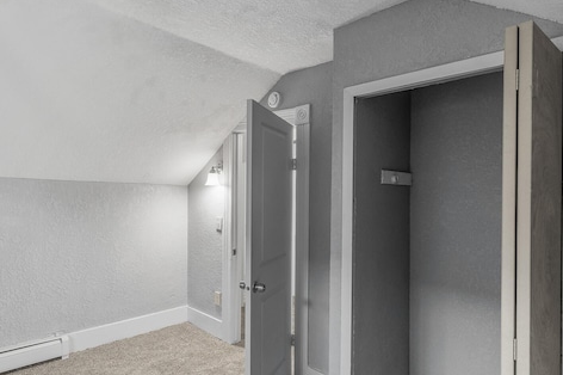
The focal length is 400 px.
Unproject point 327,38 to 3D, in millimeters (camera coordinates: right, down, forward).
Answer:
(252, -835, 2324)

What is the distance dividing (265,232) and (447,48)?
1.30 metres

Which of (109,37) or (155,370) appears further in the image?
(155,370)

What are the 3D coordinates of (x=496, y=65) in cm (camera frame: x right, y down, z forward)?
(84, -47, 166)

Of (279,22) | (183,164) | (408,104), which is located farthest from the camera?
(183,164)

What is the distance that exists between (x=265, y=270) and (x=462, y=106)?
1.45 metres

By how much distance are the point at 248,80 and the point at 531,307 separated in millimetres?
2364

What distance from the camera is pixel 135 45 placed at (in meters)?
2.32

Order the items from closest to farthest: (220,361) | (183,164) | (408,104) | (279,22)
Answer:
(279,22) < (408,104) < (220,361) < (183,164)

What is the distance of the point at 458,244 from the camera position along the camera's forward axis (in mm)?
2344

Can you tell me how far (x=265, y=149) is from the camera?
232 centimetres

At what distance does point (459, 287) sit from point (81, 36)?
2531 mm

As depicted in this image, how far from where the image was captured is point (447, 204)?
239cm

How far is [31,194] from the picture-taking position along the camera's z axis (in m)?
2.90

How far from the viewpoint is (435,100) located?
7.99ft

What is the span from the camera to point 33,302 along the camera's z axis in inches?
114

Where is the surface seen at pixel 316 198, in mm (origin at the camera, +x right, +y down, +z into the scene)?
(229, 80, 2682)

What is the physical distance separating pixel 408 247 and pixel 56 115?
239cm

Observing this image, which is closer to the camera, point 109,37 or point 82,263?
point 109,37

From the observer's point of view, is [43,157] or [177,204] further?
[177,204]

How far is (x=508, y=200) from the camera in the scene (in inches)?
40.8

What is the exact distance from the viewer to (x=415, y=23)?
1892 millimetres

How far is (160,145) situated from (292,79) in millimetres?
1184
